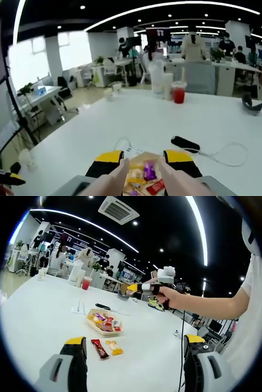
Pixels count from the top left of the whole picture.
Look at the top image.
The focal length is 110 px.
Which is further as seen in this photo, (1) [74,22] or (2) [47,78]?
(2) [47,78]

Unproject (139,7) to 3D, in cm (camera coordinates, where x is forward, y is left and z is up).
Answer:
(281.8, -16.2, 290.8)

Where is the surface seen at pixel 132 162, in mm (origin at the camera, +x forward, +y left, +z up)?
(322, 1, -203)

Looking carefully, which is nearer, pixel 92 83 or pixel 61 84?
pixel 61 84

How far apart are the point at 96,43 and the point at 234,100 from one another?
20.303ft

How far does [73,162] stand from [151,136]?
34.9 centimetres

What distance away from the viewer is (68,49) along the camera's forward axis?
4.23 metres

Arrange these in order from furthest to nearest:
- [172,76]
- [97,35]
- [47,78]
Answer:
[97,35] → [47,78] → [172,76]

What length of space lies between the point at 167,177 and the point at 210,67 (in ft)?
4.18

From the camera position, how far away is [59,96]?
1.87 meters

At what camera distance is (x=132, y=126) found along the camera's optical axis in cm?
53.8

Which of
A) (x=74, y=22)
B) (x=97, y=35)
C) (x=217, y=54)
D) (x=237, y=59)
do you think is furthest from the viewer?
(x=97, y=35)

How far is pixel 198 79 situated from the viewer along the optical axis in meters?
1.11

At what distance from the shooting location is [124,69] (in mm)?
3552

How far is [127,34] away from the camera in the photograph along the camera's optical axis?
546.0cm

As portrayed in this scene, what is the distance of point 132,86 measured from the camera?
353.8 centimetres

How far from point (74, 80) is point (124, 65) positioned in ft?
7.95

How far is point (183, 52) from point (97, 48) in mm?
4869

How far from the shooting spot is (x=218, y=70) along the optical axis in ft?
6.09

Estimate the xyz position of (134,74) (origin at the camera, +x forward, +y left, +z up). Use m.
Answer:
(3.830, -0.103, 0.786)

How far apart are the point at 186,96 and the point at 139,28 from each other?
6333 mm

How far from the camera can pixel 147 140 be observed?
0.44 meters

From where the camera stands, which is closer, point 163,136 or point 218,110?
point 163,136
